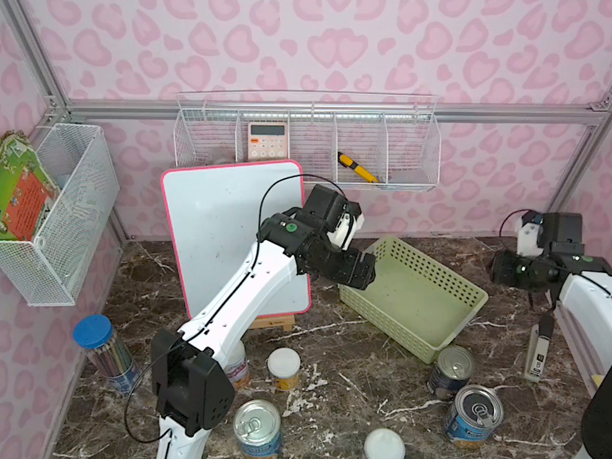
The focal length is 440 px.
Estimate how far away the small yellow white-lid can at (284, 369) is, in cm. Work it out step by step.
Real span ≈ 9.0 cm
Opposite edges: (284, 348), (284, 390)
Span in the image = 390 - 348 = 42 px
Distance = focal length * real span / span in the image = 440 * 9.0 / 42 = 94.3 cm
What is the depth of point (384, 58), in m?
0.908
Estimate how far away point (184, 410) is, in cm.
55.5
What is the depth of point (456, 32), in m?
0.872
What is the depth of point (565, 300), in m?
0.636
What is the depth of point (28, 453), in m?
0.873
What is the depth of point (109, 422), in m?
0.906
